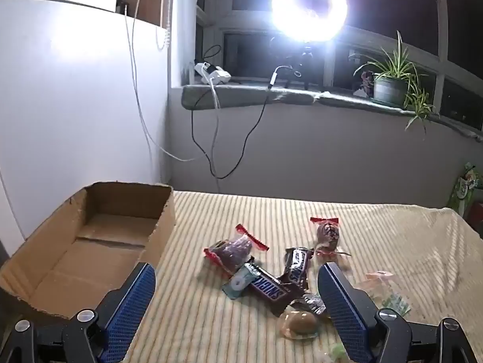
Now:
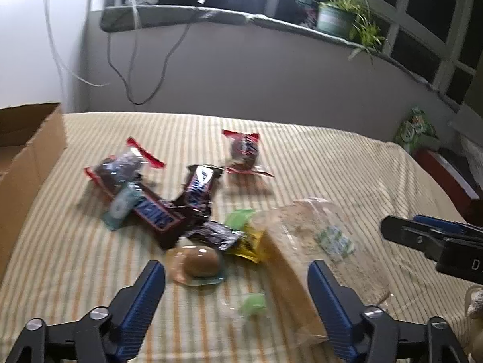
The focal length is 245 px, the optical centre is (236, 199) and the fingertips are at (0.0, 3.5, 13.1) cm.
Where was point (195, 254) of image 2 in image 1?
[298, 317]
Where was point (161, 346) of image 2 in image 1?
out of view
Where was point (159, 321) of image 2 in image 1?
out of view
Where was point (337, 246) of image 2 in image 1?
[398, 308]
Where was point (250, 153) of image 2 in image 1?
[333, 238]
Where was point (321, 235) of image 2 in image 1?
[386, 301]
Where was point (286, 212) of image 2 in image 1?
[363, 286]
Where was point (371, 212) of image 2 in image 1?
[426, 278]
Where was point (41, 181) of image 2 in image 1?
[160, 253]
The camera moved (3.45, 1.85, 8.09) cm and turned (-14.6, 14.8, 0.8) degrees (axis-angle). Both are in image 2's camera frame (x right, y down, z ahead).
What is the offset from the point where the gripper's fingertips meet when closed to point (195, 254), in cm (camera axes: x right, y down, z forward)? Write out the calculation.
Match in image 1: (298, 317)
Lens distortion: too large to triangulate
Depth by eye ≈ 17.7 cm
Right of the camera = (x - centre x) × depth / focal length = (195 - 236) × 17.7 / 245 = -3.0 cm
Down from the camera = (y - centre y) × depth / focal length = (254 - 199) × 17.7 / 245 = 4.0 cm
Offset = (right, down, depth) - fingertips = (-3.0, 4.0, 17.7) - (0.0, 3.5, 13.1) = (-3.0, 0.5, 4.6) cm
Would closing now pinch that exact spot? no
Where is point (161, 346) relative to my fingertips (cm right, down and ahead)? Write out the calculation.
Match in image 1: out of view, so can't triangulate
Depth by eye ≈ 13.2 cm
Right of the camera ≈ -4.8 cm
Down from the camera ≈ 9.5 cm
Offset = (right, down, depth) - fingertips = (-4.8, 9.5, 13.2) - (0.0, 3.5, 13.1) = (-4.8, 6.0, 0.1) cm
Would closing now pinch that exact spot? no
